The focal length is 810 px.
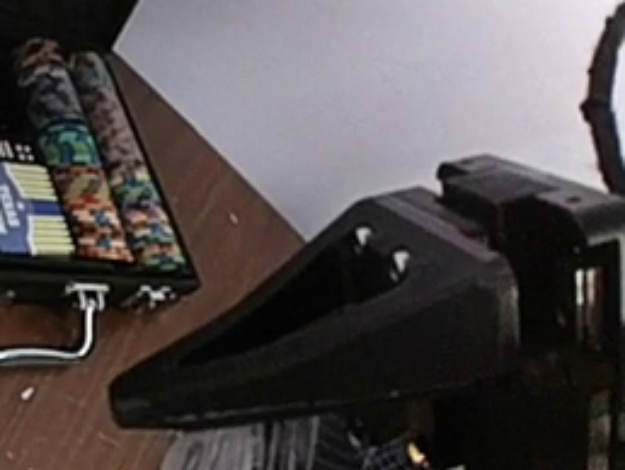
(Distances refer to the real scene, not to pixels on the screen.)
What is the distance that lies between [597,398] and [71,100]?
0.449 m

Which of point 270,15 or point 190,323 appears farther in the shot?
point 270,15

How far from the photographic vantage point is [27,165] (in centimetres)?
48.7

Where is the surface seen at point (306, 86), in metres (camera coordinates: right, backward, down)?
(-0.004, -0.754, -0.138)

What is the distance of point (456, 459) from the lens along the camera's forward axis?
18.7cm

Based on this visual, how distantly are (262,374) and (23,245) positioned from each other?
1.080 ft

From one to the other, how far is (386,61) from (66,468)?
0.475 meters

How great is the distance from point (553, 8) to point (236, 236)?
346 millimetres

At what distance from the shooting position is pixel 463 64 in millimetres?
727

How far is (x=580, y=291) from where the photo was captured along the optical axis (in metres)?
0.149

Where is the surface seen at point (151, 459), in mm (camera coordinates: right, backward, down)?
(-94, -465, 134)

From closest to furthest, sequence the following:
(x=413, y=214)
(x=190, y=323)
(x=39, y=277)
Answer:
(x=413, y=214), (x=39, y=277), (x=190, y=323)

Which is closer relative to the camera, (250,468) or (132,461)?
(250,468)

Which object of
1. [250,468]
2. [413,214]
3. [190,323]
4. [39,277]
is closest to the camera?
[250,468]

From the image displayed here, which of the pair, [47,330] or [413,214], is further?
[47,330]

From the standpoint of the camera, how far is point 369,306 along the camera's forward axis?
0.483 feet

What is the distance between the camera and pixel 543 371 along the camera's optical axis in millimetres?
148

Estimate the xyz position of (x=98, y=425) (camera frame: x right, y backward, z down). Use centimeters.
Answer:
(-12.1, -44.5, 10.9)

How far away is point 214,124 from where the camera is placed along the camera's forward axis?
2.565ft

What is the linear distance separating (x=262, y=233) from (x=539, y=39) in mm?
306

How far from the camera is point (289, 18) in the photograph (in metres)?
0.726

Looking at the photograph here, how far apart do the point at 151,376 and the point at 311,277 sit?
0.044 metres

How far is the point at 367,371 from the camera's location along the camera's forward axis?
0.469 feet
